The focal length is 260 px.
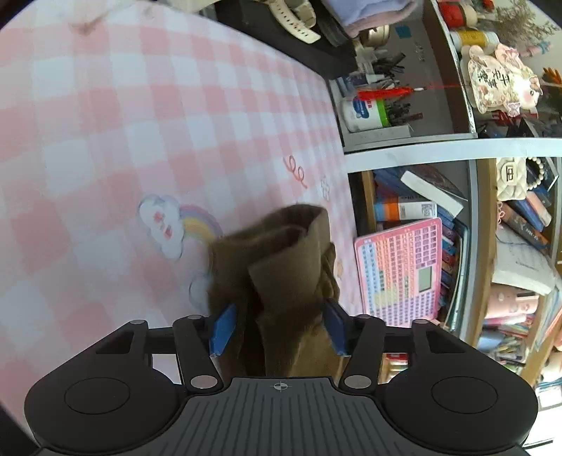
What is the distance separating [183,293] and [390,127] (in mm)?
556

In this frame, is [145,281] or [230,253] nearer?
[145,281]

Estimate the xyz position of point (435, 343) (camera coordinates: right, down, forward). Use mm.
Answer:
(55, 36, 78)

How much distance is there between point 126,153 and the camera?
0.393 feet

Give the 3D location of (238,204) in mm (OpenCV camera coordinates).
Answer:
(-35, -30, 208)

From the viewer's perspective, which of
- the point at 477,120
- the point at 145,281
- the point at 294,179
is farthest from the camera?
the point at 477,120

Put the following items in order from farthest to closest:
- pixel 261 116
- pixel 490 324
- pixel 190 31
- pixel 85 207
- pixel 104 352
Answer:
pixel 490 324 → pixel 261 116 → pixel 190 31 → pixel 85 207 → pixel 104 352

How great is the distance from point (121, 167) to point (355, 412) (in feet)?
0.479

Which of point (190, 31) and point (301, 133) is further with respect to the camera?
point (301, 133)

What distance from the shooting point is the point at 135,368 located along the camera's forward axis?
0.060 metres

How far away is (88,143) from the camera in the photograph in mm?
99

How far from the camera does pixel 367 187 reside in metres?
0.542

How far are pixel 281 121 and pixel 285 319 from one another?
0.228 meters

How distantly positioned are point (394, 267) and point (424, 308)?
0.179 m

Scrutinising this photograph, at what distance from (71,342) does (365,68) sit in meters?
0.734

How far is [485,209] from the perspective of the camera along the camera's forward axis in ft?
1.537

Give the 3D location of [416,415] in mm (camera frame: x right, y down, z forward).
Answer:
(30, 39, 44)

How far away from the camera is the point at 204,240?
6.86 inches

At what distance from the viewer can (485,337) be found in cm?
51.8

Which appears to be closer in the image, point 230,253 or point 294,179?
point 230,253

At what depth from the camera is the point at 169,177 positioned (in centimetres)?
14.8

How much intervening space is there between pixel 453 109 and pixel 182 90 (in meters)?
0.695

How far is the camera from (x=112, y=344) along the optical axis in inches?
2.91
